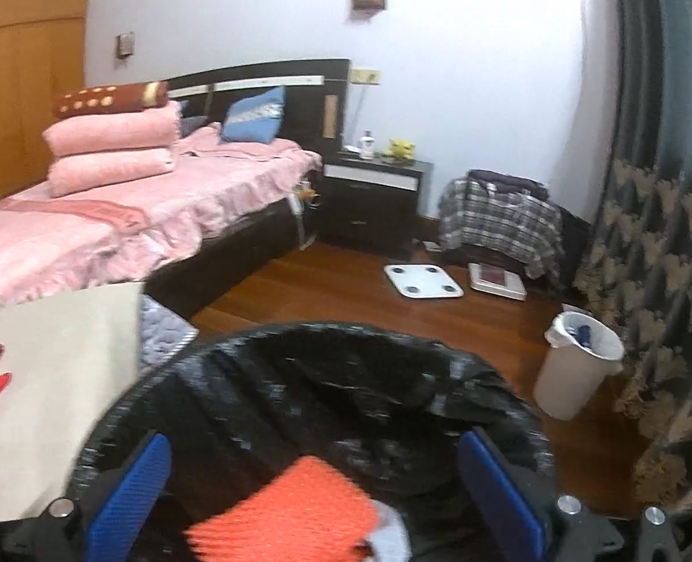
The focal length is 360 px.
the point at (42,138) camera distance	2.31 metres
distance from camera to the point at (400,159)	1.80 metres
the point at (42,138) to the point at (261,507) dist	3.87 metres
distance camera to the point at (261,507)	0.25 metres
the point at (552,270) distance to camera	1.61 metres
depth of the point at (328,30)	1.76 metres
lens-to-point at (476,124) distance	1.71 metres
